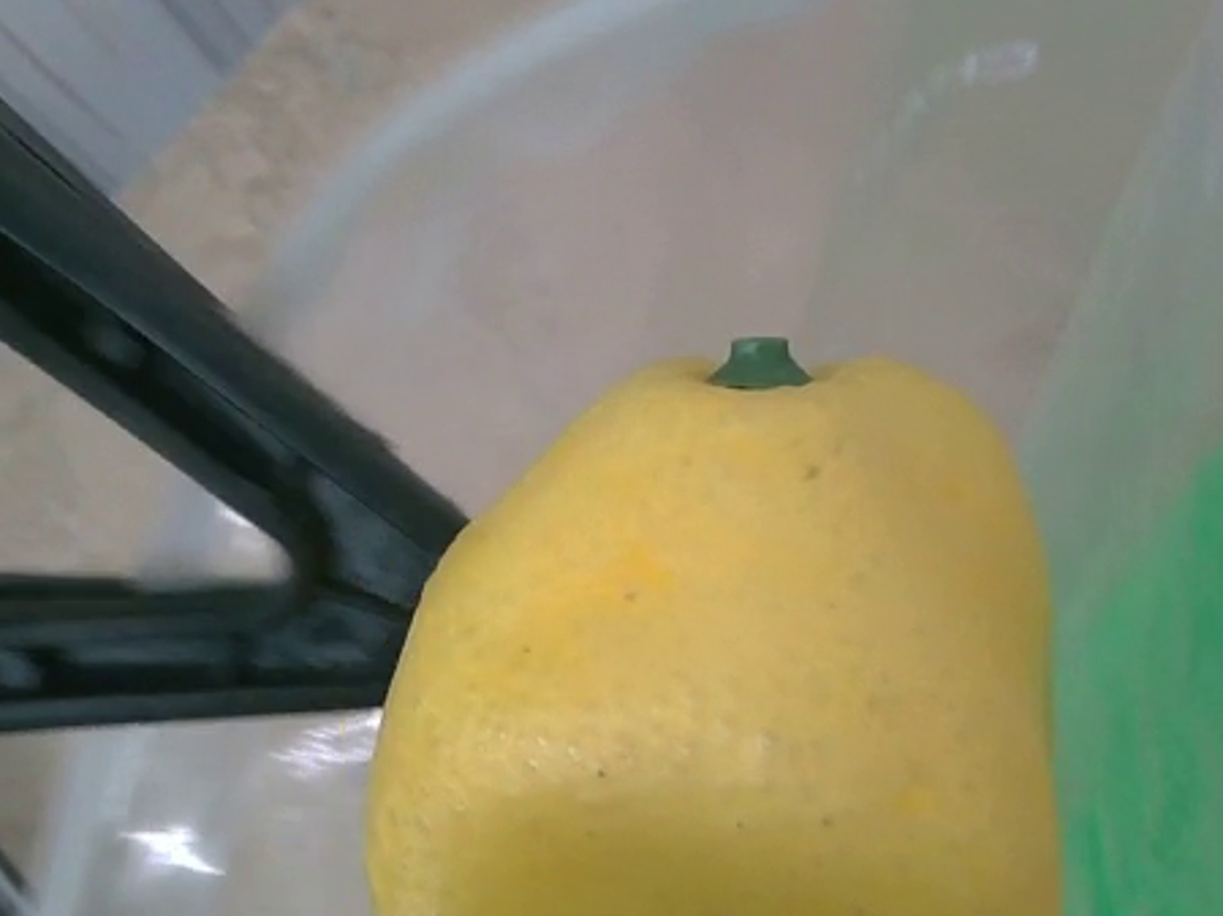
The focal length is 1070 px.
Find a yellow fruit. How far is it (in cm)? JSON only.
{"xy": [737, 819], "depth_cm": 6.7}
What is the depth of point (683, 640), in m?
0.07
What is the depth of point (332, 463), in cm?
8.0
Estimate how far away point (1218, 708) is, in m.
0.37
